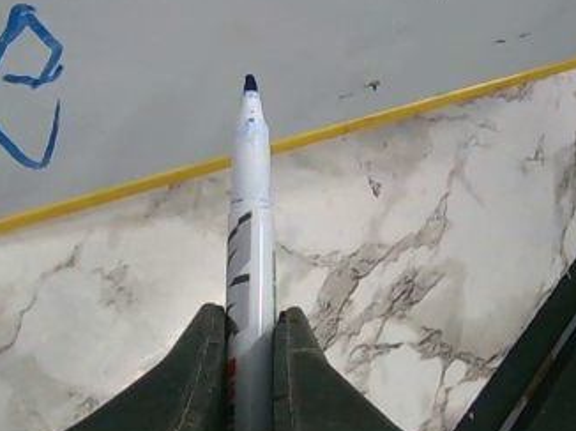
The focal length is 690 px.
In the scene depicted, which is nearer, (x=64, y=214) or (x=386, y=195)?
(x=64, y=214)

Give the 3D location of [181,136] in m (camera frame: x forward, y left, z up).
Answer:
(0.211, 0.033, 0.024)

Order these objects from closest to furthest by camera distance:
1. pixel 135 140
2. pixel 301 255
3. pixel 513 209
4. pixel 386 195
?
pixel 135 140, pixel 301 255, pixel 386 195, pixel 513 209

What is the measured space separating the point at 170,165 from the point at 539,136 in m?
0.255

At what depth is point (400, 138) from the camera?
32.8cm

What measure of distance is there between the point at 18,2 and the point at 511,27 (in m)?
0.167

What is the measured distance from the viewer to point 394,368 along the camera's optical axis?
0.294 meters

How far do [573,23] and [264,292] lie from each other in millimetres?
190

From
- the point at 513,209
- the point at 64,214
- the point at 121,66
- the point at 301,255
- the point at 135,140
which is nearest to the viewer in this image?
the point at 121,66

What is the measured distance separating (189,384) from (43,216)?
126 millimetres

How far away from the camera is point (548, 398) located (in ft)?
1.152

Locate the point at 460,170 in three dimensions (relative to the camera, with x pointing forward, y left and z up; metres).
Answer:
(0.348, -0.086, 0.022)

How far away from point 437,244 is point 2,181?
0.666 ft

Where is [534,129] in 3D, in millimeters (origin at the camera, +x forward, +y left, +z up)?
(395, -140, 49)

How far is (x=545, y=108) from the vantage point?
1.331 feet

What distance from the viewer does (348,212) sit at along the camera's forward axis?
0.299 metres

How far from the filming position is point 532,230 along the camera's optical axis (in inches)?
14.69

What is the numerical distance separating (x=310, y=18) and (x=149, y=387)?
13.1cm

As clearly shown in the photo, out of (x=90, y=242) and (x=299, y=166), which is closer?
(x=90, y=242)

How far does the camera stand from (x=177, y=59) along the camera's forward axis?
0.616 feet

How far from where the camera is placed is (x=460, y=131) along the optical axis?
355 millimetres

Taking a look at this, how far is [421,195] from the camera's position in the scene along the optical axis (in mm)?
327

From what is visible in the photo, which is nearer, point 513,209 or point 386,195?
point 386,195
